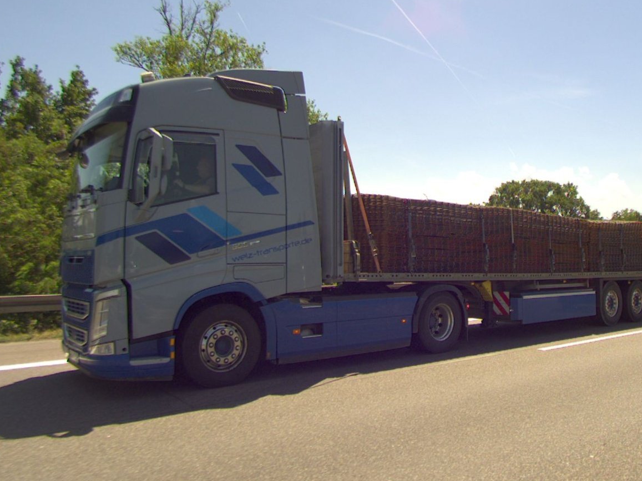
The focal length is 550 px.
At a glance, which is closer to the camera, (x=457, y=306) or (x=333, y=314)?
(x=333, y=314)

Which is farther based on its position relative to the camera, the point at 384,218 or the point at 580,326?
the point at 580,326

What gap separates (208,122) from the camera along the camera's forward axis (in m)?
6.80

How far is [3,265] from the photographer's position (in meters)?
12.8

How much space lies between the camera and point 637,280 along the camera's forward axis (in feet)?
40.6

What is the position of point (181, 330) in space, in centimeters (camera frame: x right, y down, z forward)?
(-160, 102, 666)

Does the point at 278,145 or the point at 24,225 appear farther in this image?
the point at 24,225

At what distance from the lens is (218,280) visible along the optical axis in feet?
22.0

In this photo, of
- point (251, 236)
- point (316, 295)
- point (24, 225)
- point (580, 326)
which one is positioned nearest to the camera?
point (251, 236)

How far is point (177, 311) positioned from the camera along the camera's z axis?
669 cm

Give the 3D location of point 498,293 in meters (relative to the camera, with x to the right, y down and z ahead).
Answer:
(3.40, 0.99, 10.22)

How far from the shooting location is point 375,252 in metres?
8.05

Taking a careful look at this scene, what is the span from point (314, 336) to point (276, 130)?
104 inches

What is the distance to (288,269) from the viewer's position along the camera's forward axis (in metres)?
7.22

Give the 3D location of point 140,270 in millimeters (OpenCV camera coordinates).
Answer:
(-2127, 353, 6932)

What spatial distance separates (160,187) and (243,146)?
1061mm

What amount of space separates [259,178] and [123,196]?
1814mm

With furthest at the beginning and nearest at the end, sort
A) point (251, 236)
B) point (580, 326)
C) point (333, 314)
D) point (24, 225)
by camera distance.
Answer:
1. point (24, 225)
2. point (580, 326)
3. point (333, 314)
4. point (251, 236)

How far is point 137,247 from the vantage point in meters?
7.07

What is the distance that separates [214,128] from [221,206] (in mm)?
899

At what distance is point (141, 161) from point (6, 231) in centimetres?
817

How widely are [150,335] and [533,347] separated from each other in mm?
5934

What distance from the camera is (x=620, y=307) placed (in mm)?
12091
